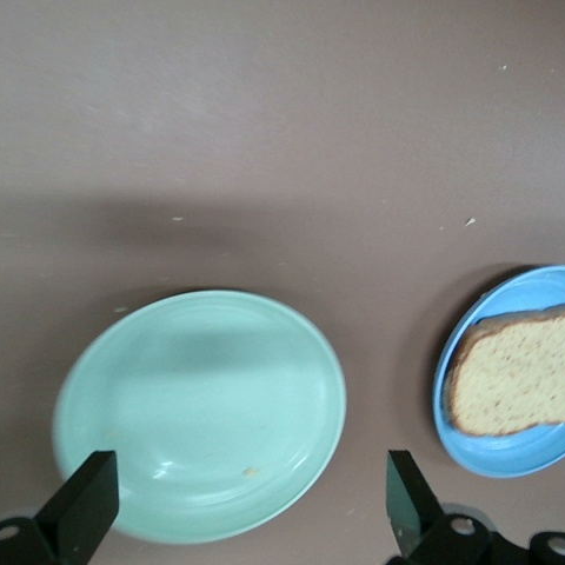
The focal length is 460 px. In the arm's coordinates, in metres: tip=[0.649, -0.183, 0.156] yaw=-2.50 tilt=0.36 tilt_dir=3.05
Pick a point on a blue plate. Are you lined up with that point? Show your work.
Blue plate: pixel (536, 447)
Where the gripper would land: (204, 309)
Gap right in the image ≈ 0.298 m
Gap up in the image ≈ -0.175 m
Image right, in the arm's axes = (cos(yaw), sin(yaw)) = (cos(-2.50), sin(-2.50)) = (-0.801, -0.598)
Image up, in the arm's axes = (-sin(yaw), cos(yaw)) = (0.598, -0.801)
Move = gap right * image right + gap up * image up = 0.298 * (-0.801, -0.598) + (-0.175) * (0.598, -0.801) = (-0.343, -0.038) m
Target = tip + move = (0.649, -0.183) + (-0.343, -0.038) = (0.306, -0.221) m
Distance to move = sqrt((-0.343)^2 + (-0.038)^2) = 0.345 m
Lined up (within 0.02 m)? 0.345 >= 0.02, so no
